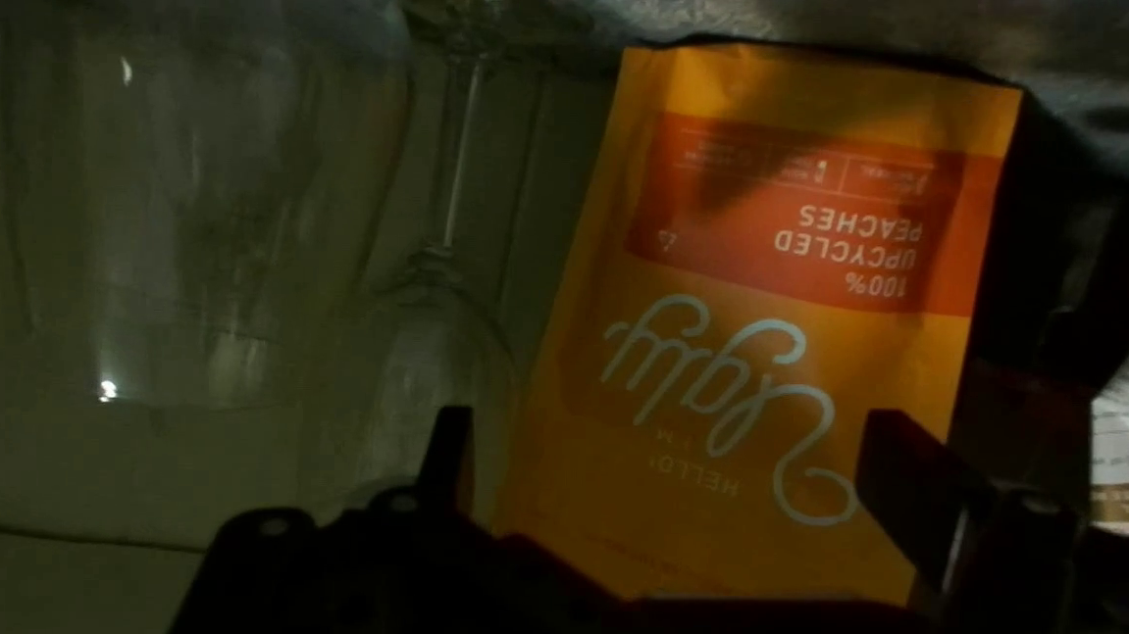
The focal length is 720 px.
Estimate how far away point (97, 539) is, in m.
0.354
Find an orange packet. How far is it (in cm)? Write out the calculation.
Pixel: (778, 265)
Endpoints: (566, 264), (959, 385)
Size in pixels = √((959 - 566)² + (385 - 264)²) = 411 px
Physical size ≈ 12.3 cm
Depth = focal length · physical size / size in pixels = 720 · 12.3 / 411 = 21.5 cm
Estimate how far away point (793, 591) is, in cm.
22.5
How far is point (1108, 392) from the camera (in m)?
0.187
